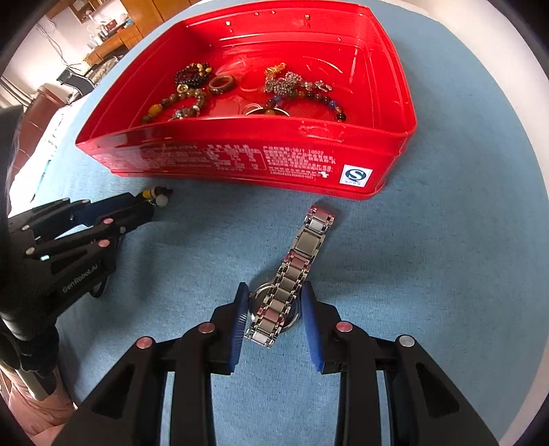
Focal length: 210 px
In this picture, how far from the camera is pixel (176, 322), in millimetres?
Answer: about 126 mm
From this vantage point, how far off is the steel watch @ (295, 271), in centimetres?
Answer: about 11.6 cm
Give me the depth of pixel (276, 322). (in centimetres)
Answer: about 10.3 cm
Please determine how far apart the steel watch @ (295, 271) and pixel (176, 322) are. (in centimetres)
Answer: about 9.0 cm
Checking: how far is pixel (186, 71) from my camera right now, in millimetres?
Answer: about 164 mm
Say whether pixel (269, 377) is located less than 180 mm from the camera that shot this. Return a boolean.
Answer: true
